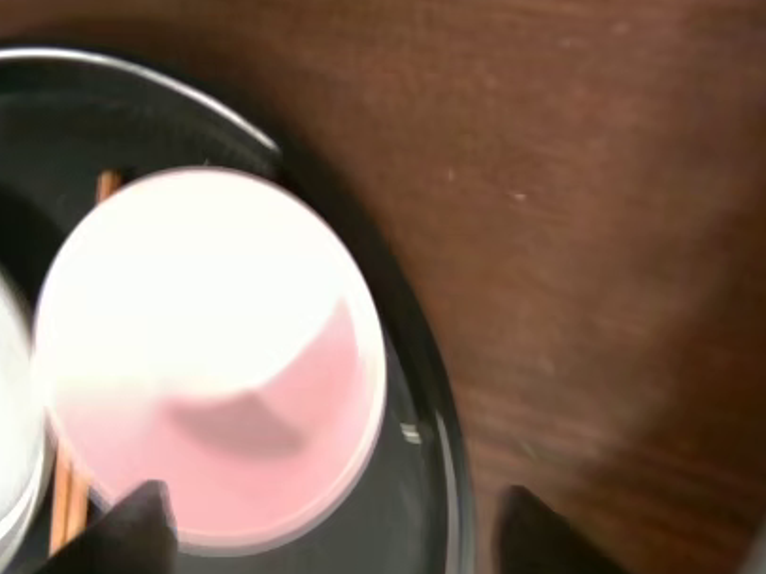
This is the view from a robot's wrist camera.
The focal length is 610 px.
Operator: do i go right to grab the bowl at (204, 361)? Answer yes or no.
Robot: No.
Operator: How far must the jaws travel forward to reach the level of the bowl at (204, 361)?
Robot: 13.8 cm.
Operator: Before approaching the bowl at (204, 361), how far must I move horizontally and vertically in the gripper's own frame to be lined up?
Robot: 4.8 cm left and 5.5 cm down.
